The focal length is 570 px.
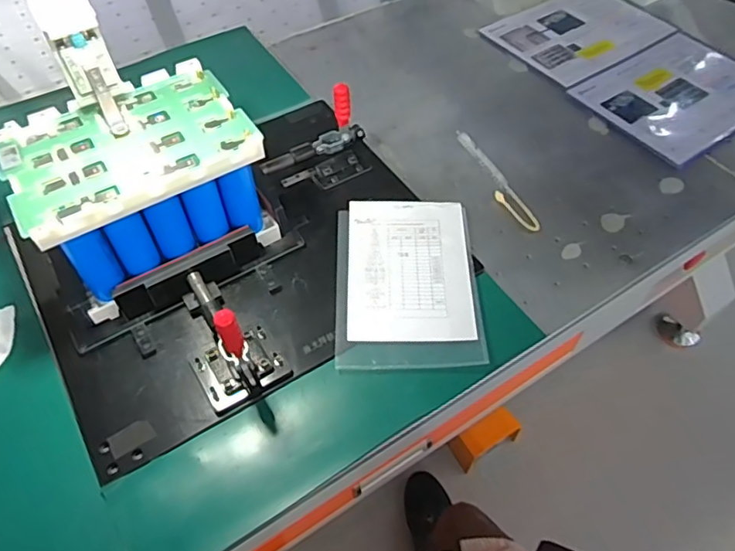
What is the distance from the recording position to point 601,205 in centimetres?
76.0

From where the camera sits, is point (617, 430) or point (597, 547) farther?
point (617, 430)

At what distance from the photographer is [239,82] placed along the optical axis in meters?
0.919

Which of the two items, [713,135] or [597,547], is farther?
[597,547]

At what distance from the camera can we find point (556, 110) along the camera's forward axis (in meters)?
0.875

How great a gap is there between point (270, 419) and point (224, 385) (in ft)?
0.196

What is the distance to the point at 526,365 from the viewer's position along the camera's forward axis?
0.750 metres

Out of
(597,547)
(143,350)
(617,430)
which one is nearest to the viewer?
(143,350)

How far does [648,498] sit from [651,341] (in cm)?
39.4

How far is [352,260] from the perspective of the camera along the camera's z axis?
70.5cm

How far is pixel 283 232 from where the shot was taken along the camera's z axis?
705 millimetres

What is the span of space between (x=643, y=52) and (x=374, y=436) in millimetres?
807

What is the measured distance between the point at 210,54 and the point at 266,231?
0.448 m

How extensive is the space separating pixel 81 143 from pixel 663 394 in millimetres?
1440

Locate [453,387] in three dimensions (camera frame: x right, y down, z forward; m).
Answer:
(0.092, 0.120, 0.616)

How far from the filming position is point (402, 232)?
729mm

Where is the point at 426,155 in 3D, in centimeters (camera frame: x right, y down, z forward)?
(8.4, -17.2, 81.8)

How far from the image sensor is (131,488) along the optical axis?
554 millimetres

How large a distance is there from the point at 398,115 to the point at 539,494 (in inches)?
36.61

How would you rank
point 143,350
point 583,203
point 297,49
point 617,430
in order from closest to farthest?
point 143,350, point 583,203, point 297,49, point 617,430

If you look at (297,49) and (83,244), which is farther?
(297,49)

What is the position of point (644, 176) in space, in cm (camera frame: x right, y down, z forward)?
(38.6, -13.8, 79.5)

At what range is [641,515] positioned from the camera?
4.316ft
